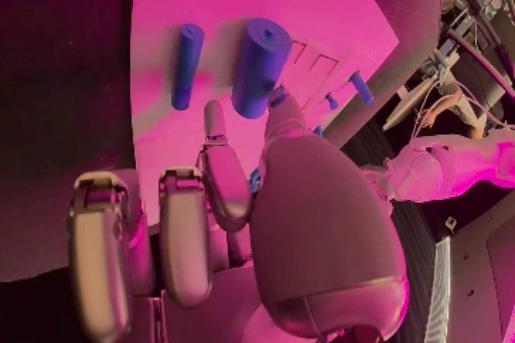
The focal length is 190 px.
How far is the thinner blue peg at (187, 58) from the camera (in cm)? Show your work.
Real span: about 5.0 cm
Edges: (182, 110), (192, 24)
Span in the image = sqrt((192 - 182)^2 + (110 - 24)^2) = 87 px
Distance from the camera = focal length * real span / span in the image = 190 * 5.0 / 87 = 10.9 cm
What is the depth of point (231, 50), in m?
0.134
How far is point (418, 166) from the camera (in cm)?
32.2
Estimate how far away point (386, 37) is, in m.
0.237
